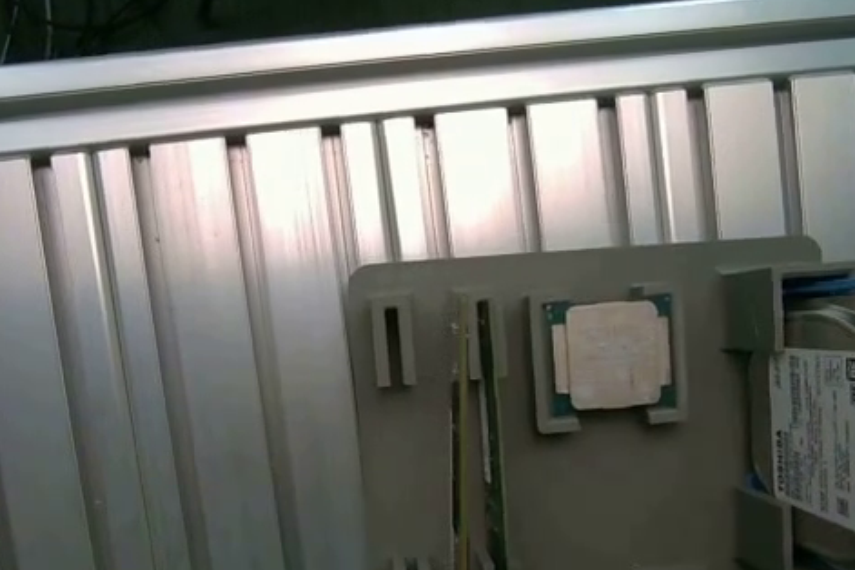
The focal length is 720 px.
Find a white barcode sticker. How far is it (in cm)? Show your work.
Location: (835, 400)
Edge pixels: (836, 352), (840, 524)
Apparent size = √((840 − 836)² + (524 − 352)²) = 172 px
True size ≈ 6.0 cm
Distance from the camera = focal length × true size / apparent size = 720 × 6.0 / 172 = 25.1 cm
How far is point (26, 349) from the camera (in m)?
0.296
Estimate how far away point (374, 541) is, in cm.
30.5
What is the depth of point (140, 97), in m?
0.292
